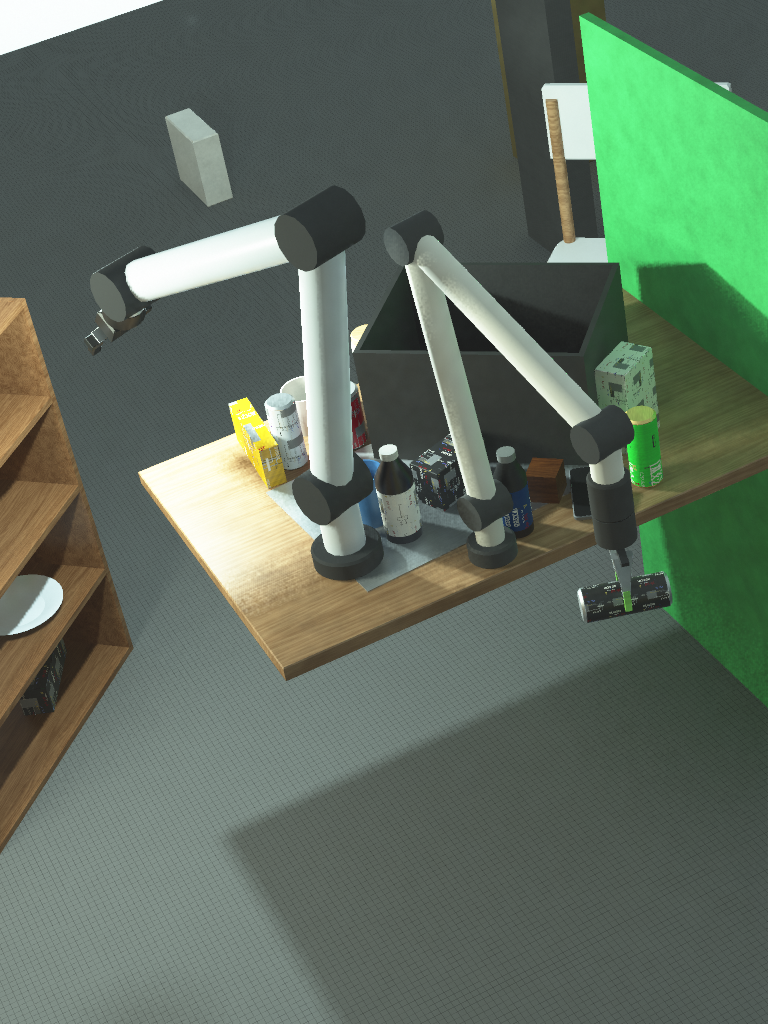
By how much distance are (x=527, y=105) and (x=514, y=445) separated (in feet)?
7.111

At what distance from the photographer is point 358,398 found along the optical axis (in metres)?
3.594

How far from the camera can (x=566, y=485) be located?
343.5cm

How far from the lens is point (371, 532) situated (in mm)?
3362

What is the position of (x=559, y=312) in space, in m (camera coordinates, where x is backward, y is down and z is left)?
(-3.651, -0.355, -0.312)

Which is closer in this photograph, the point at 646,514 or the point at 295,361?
the point at 646,514

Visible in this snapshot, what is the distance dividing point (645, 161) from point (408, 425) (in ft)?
2.102

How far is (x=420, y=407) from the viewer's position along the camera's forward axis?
3.499 m

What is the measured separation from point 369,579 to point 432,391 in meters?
0.364

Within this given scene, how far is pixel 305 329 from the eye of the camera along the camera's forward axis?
3.033 m

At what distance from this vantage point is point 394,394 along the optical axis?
3498mm

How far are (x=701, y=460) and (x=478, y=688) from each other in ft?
3.273

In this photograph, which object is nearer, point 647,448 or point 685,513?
point 647,448

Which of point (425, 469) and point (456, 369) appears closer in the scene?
point (456, 369)

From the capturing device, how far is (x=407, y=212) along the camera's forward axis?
236.44 inches

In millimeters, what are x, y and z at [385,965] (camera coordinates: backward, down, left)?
(-3693, 816, -3)

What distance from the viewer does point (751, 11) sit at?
673.8 centimetres
